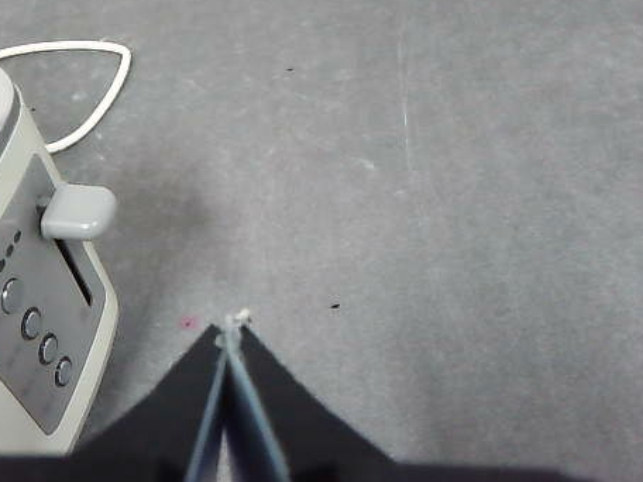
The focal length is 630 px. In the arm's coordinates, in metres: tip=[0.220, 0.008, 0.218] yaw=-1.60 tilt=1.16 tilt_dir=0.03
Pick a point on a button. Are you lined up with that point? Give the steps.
Button: pixel (11, 296)
Going straight down, the gripper lands: below the picture
Offset right in the picture ≈ -0.102 m
Offset up in the picture ≈ 0.081 m
Picture right, in the arm's axes = (cos(yaw), sin(yaw)) = (cos(-1.60), sin(-1.60)) = (-0.029, -1.000)
Picture up, in the arm's axes = (-sin(yaw), cos(yaw)) = (1.000, -0.029)
Move = offset right × picture right + offset up × picture up = -0.102 × (-0.029, -1.000) + 0.081 × (1.000, -0.029) = (0.084, 0.100) m
New position = tip + move = (0.220, 0.008) + (0.084, 0.100) = (0.304, 0.108) m
Length of the move = √(0.084² + 0.100²) = 0.131 m
Lined up (within 0.02 m)? 0.131 ≥ 0.02, so no
